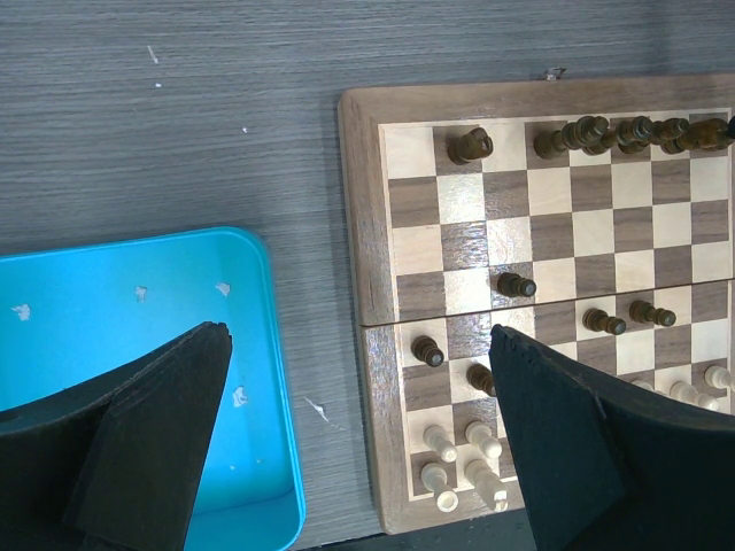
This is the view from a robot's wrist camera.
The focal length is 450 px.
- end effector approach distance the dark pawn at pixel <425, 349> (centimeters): 6.1
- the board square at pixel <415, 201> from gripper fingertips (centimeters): 14.6
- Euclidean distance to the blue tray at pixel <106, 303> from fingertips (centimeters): 19.8
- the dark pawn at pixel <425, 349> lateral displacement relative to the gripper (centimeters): right 3.9
